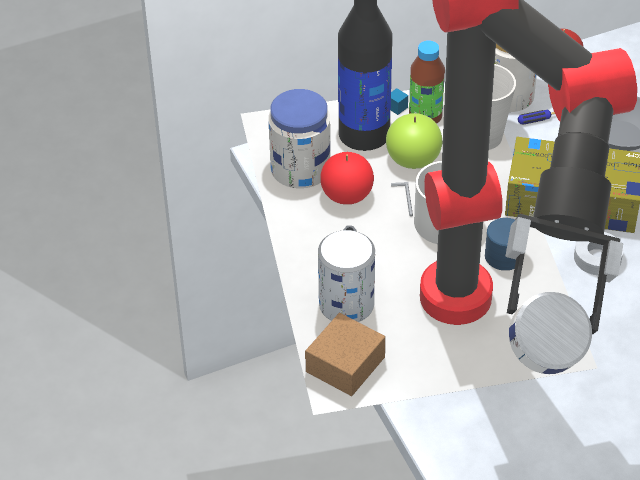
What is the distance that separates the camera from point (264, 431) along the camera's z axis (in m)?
3.215

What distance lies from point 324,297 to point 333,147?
33.0 cm

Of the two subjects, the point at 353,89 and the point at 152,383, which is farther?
the point at 152,383

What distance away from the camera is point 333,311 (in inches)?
85.17

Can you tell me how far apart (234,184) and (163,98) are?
10.82 inches

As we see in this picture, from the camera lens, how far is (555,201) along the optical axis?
1.793 meters

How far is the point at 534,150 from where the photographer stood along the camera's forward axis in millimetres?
2307

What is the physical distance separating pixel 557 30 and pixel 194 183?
3.919ft

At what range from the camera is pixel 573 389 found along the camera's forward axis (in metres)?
2.102

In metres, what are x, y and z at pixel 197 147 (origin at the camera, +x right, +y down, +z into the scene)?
(-0.213, -0.161, 2.868)

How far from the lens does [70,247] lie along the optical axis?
3.556 m

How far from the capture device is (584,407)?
81.97 inches

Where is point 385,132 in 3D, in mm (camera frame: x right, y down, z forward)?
(95, -156, 2400)

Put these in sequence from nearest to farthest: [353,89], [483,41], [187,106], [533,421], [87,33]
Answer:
1. [483,41]
2. [533,421]
3. [353,89]
4. [187,106]
5. [87,33]

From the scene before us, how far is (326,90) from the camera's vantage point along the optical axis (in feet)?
9.526

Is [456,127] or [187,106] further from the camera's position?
[187,106]

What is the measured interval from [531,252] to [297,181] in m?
0.345
